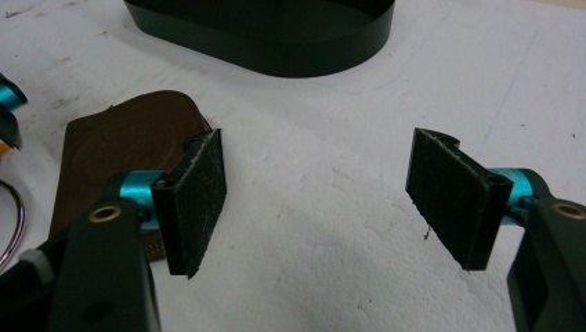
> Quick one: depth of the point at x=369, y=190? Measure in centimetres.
The range from the camera to the point at x=369, y=190 is 16.4 centimetres.
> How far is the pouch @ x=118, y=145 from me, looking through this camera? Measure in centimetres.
The distance between the lens and the pouch @ x=118, y=145 is 16.6 centimetres.
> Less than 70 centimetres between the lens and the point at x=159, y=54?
Yes
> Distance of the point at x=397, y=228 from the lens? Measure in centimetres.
In this image, the depth of the point at x=397, y=228 is roughly 14.8 centimetres.
